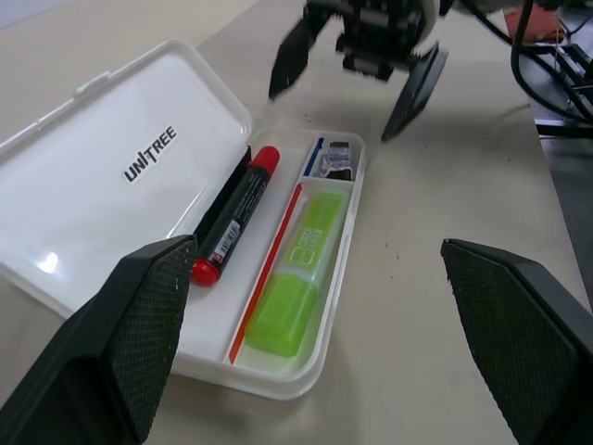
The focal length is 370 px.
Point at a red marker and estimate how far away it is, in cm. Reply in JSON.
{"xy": [237, 215], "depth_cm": 22.2}
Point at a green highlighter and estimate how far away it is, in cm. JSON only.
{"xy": [298, 274], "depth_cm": 19.4}
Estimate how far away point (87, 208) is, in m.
0.177
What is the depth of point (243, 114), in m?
0.285
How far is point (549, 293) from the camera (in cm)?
6.7
